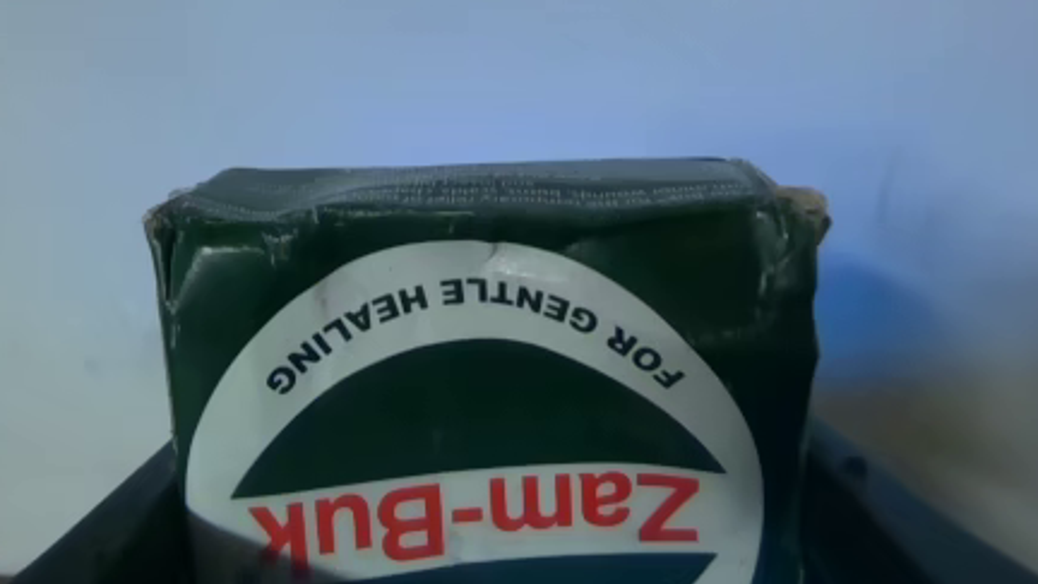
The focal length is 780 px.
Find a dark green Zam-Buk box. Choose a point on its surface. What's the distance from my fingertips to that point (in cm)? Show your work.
Where the fingertips would meet: pixel (459, 478), depth: about 9.5 cm
Dark green Zam-Buk box: pixel (493, 347), depth: about 7.2 cm
Ahead = object depth - fingertip depth = 7.2 - 9.5 = -2.3 cm
Right of the fingertips: about 0.3 cm
Down from the fingertips: about -2.1 cm
Straight-line distance = sqrt(ahead^2 + right^2 + down^2) = sqrt((-2.3)^2 + 0.3^2 + (-2.1)^2) = 3.1 cm
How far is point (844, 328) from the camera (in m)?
0.171
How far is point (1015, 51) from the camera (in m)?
0.130
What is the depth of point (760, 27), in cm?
13.8
